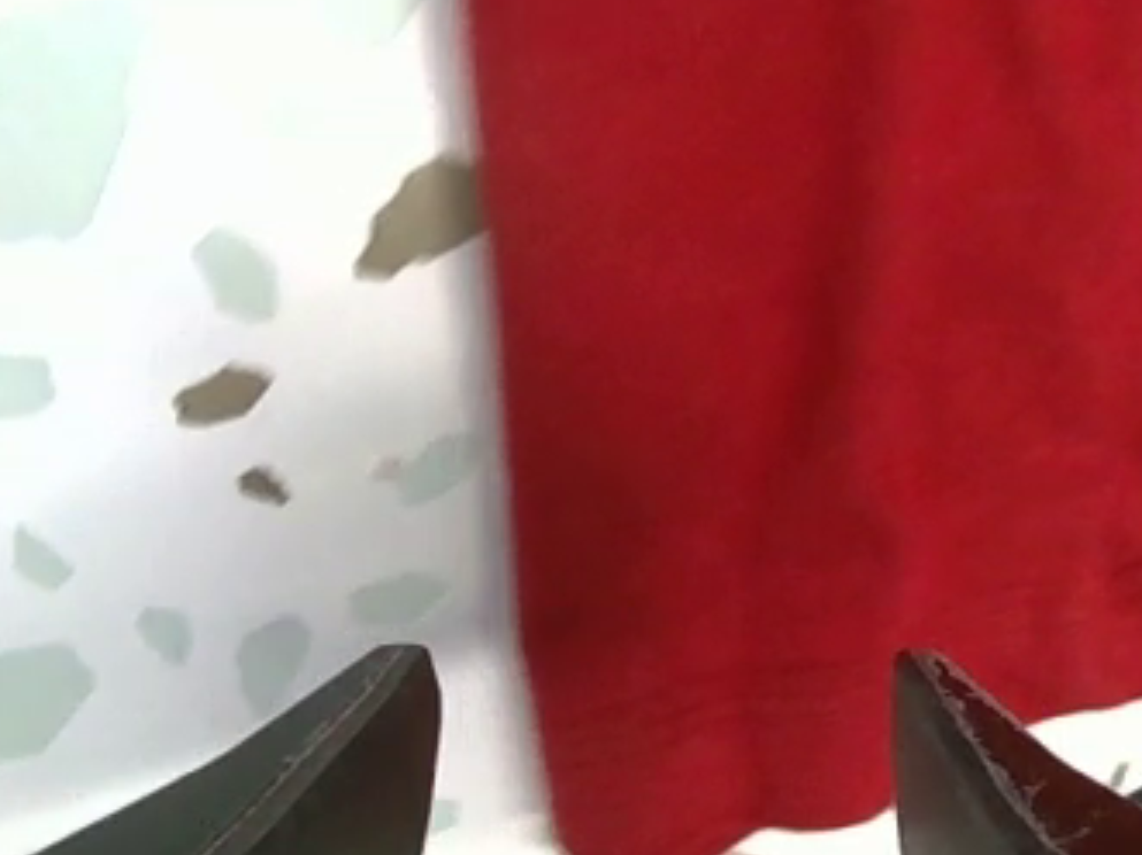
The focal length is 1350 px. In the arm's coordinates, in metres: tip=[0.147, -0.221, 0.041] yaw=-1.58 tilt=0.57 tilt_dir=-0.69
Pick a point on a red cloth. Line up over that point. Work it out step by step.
Red cloth: pixel (1136, 105)
Where the gripper would land: (576, 551)
Error right in the image: about 0.079 m
Error up in the image: about 0.054 m
Image right, in the arm's axes = (cos(yaw), sin(yaw)) = (cos(-1.58), sin(-1.58)) = (-0.009, -1.000)
Image up, in the arm's axes = (-sin(yaw), cos(yaw)) = (1.000, -0.009)
Move = error right * image right + error up * image up = 0.079 * (-0.009, -1.000) + 0.054 * (1.000, -0.009) = (0.053, -0.079) m
Goal = tip + move = (0.147, -0.221) + (0.053, -0.079) = (0.200, -0.300) m
Length of the move = sqrt(0.053^2 + (-0.079)^2) = 0.095 m
Already lined up (within 0.02 m)? 0.095 >= 0.02, so no
